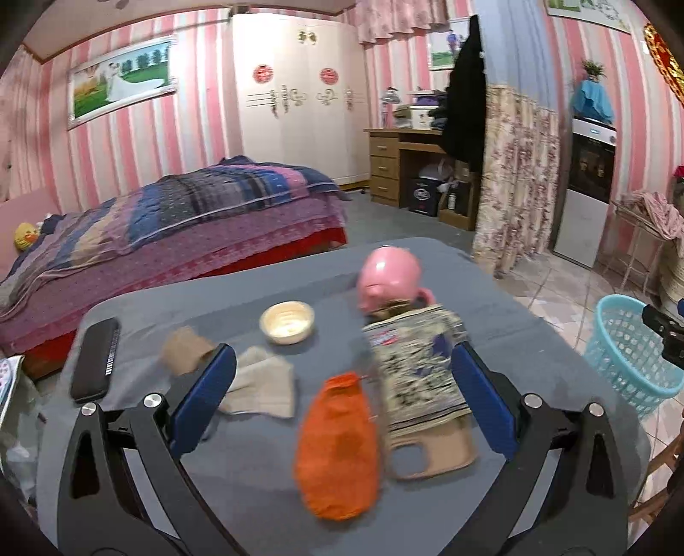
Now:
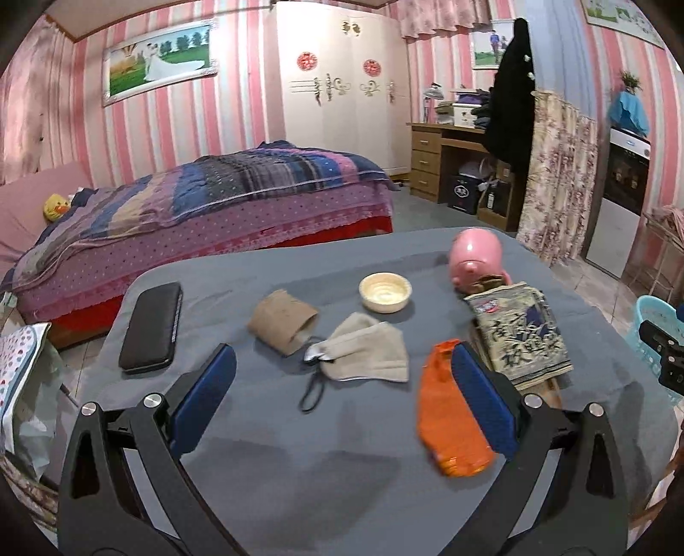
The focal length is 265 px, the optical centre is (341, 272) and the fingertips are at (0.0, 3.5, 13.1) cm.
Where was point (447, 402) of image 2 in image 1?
[329, 441]
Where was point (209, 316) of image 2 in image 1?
[138, 349]
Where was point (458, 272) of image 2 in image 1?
[364, 297]
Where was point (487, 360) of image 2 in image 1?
[378, 398]
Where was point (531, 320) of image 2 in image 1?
[439, 350]
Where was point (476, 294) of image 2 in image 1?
[376, 322]
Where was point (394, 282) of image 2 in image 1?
[298, 311]
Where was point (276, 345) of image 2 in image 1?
[180, 379]
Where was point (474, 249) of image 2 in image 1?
[383, 270]
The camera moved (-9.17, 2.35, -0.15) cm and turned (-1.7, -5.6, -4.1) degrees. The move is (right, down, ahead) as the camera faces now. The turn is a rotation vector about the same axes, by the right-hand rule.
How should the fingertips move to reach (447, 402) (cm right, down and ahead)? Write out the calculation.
Same point in image 1: (329, 441)
Lens distortion: too large to triangulate
Estimated depth: about 19.3 cm
Right of the camera: about 9.0 cm
Down from the camera: about 11.1 cm
From the fingertips = (right, down, depth) - fingertips = (9.0, 11.1, 19.3) - (0.0, 3.5, 13.1) = (9.0, 7.6, 6.2) cm
Between the fingers? no
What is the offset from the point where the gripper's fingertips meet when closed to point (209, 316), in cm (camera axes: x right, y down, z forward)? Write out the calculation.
Same point in image 1: (138, 349)
Lens distortion: too large to triangulate
Estimated depth: about 30.2 cm
Right of the camera: about -16.7 cm
Down from the camera: about 5.5 cm
From the fingertips = (right, down, depth) - fingertips = (-16.7, 5.5, 30.2) - (0.0, 3.5, 13.1) = (-16.7, 2.0, 17.1) cm
Between the fingers? no
